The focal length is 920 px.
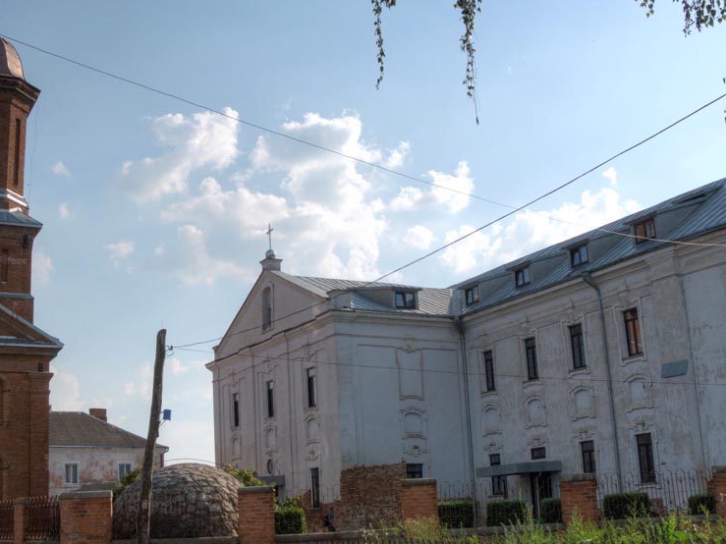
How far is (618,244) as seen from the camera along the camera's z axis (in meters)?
33.1

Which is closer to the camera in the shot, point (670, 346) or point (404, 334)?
point (670, 346)

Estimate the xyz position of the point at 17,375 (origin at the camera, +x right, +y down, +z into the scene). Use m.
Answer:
(-13.82, 4.15, 36.09)

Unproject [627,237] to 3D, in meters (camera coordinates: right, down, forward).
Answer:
(9.24, -1.22, 32.88)

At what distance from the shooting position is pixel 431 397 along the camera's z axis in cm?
3791

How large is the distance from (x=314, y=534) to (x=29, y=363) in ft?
67.0

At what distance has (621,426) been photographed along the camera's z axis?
30.9 meters

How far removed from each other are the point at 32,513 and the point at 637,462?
62.2 feet

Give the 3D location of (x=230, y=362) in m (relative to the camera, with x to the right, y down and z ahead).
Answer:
(-6.53, 4.48, 45.03)

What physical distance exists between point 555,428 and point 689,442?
600 cm

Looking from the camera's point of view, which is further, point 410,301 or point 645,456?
point 410,301

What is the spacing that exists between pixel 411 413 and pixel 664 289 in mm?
11818

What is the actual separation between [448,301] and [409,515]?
20.5m

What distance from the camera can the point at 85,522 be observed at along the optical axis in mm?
18832

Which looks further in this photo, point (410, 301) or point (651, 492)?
point (410, 301)

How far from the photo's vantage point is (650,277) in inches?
1192

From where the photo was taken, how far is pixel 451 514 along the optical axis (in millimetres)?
25332

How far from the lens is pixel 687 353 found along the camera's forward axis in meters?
28.8

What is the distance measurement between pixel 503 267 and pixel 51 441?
109ft

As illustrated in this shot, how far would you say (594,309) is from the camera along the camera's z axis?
32.5m

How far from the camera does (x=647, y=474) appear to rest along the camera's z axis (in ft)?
97.8
